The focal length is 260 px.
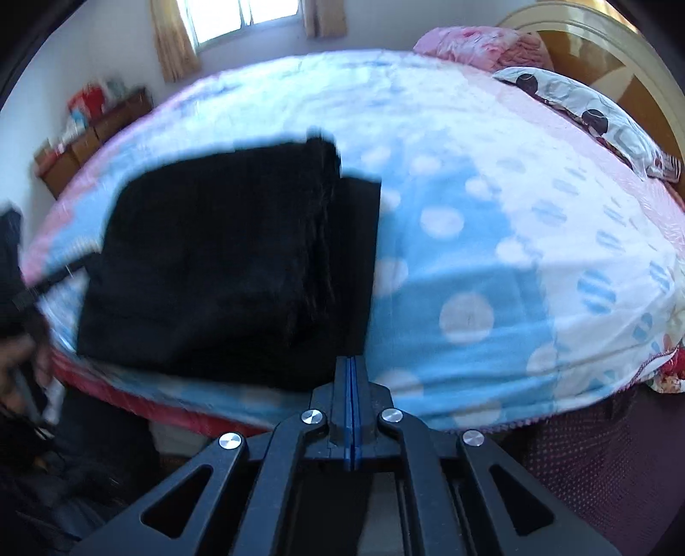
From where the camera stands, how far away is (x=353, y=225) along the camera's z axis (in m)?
0.151

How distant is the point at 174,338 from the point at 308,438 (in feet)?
0.327

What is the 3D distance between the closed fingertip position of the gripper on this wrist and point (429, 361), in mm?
43

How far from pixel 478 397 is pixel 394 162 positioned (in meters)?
0.206

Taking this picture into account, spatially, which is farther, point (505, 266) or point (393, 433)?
point (505, 266)

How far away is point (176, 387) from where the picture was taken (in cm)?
14.2

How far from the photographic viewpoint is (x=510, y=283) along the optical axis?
13.3 cm

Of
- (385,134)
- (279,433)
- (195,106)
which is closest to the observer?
(279,433)

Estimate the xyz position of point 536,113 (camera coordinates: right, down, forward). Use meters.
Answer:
(0.423, -0.400, 0.357)

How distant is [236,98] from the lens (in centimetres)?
50.3

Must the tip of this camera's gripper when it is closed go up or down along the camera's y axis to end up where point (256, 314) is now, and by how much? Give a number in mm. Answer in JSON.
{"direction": "up", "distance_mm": 27}

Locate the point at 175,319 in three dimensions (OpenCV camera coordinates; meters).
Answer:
(-0.097, 0.014, 0.128)

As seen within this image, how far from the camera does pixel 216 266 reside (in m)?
0.134

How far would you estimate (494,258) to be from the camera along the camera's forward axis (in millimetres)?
141

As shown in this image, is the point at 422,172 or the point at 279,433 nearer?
the point at 279,433

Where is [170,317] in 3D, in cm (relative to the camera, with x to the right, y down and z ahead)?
(-10.2, 1.3, 12.9)

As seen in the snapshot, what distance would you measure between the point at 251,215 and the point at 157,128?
0.758 metres

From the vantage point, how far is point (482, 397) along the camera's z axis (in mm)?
116

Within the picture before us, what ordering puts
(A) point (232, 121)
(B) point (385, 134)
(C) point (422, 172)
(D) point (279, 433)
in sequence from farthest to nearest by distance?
(A) point (232, 121) > (B) point (385, 134) > (C) point (422, 172) > (D) point (279, 433)

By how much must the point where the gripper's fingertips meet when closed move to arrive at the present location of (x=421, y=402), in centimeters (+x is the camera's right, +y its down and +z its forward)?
(3.7, 1.8, -0.9)

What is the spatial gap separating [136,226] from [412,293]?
198 mm

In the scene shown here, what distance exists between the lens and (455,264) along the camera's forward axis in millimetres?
146

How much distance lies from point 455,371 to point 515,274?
0.226ft

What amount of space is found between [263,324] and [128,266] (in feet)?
0.399

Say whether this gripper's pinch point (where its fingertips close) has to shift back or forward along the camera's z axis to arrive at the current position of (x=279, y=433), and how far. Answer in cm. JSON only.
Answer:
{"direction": "back", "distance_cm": 6.0}

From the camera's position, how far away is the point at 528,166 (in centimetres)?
18.5
